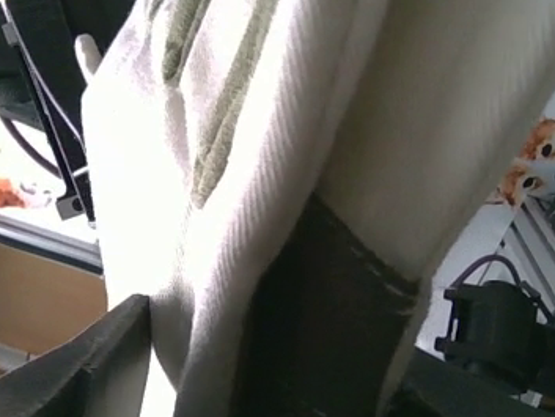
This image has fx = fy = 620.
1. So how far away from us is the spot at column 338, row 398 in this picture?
3.4 inches
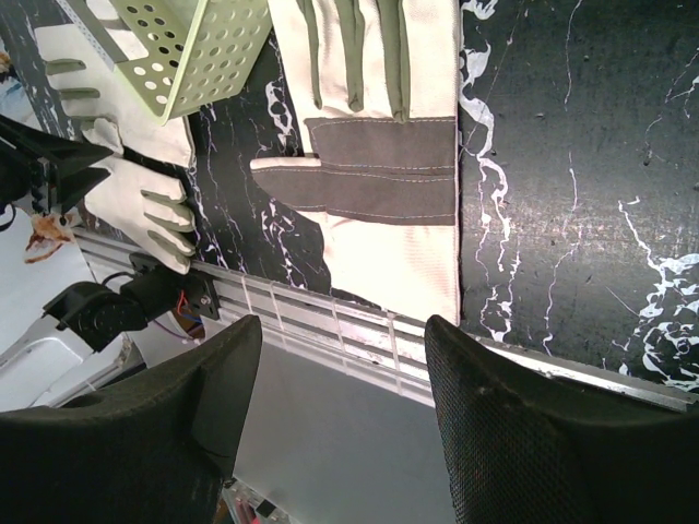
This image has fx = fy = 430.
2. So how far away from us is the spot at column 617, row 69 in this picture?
8.4 inches
